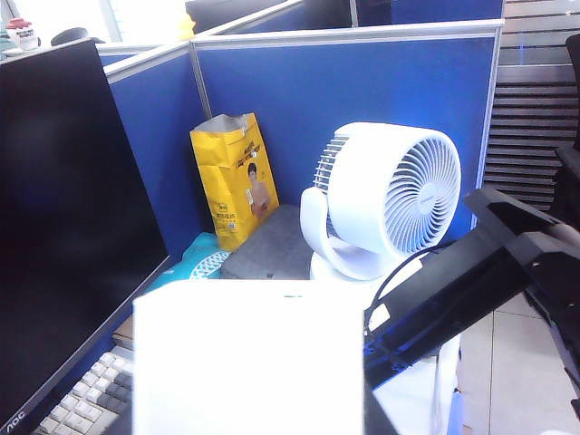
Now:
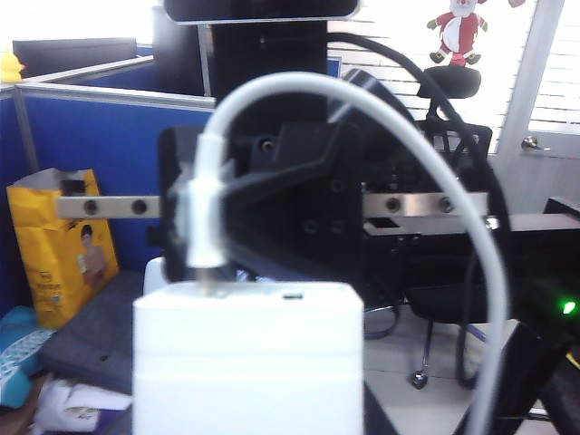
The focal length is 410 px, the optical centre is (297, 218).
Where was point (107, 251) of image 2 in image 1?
[269, 187]
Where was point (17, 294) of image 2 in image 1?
[202, 223]
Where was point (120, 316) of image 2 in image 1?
[281, 243]
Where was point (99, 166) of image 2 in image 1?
[259, 109]
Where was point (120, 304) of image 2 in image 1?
[281, 233]
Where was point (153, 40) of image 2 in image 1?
out of view
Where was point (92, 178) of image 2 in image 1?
[254, 121]
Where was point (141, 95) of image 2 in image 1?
[293, 36]
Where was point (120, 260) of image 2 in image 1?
[279, 195]
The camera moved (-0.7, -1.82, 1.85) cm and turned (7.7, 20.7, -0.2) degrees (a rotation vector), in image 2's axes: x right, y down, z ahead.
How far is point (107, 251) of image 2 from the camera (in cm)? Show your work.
Same point in image 1: (269, 187)
Lens distortion: small
Corrected for the turn = (269, 187) rotated by (-7.7, -20.7, 0.2) degrees = (109, 242)
Disparity in y = 242 - 251 = -9 px, too small to triangulate
Depth by eye ≈ 84.7 cm
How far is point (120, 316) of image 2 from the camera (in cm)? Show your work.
Same point in image 1: (281, 243)
Lens distortion: small
Corrected for the turn = (281, 243) rotated by (-7.7, -20.7, 0.2) degrees = (121, 304)
Disparity in y = 304 - 316 = -12 px
Pixels from centre = 304 - 218 = 86 px
Depth = (focal length × move down - pixels from centre × move ahead) / disparity = (410 × (-1.82) - 86 × 1.85) / (-12) = (-746.2 - 159.1) / (-12) = -905.3 / (-12) = 75.4 cm
